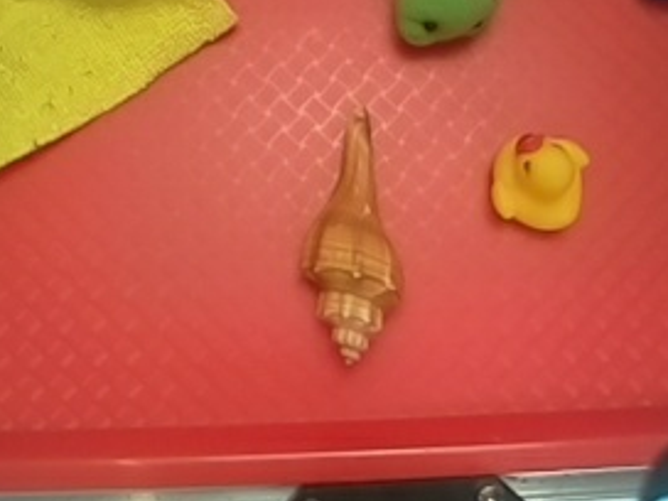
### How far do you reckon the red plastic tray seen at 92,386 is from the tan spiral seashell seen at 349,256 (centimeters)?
10.3 cm

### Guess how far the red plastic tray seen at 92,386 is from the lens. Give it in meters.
0.282 m

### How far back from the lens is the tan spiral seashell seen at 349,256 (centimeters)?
26.0 cm

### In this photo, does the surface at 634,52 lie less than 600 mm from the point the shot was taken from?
yes

